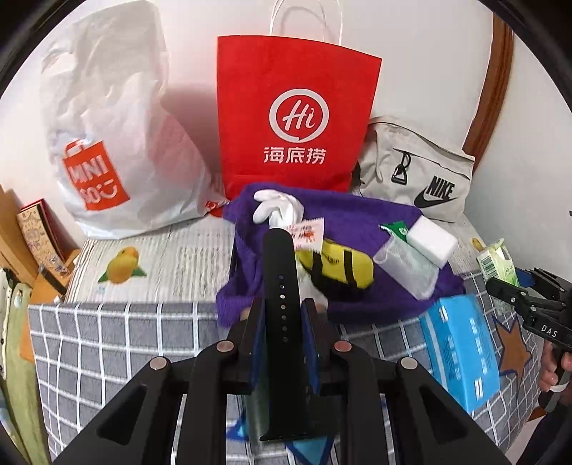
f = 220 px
What's the 3D distance the white MINISO plastic bag at pixel [107, 143] to the white sponge block at pixel [433, 241]? I need it in millimetres. Number only.
453

what depth is the red paper bag at pixel [293, 118] at
I need it in millimetres. Number only.
269

the depth at the checked bedcover at pixel [125, 340]? I need it in millimetres. Number only.
186

For the log: distance between the point at [100, 232] and the white glove at pixel [275, 207]? I need it in millimetres. Number only.
291

How far back from the black watch strap at pixel [281, 286] is the yellow pouch at pixel [336, 266] along the optical axis? I need it in millimetres. Number only.
126

camera to the purple towel at pixel [361, 229] distance pls
I need it in millimetres. Number only.
353

From where this photo was taken, how far away is the white sponge block at pixel [433, 241]? I need it in millimetres. Number only.
288

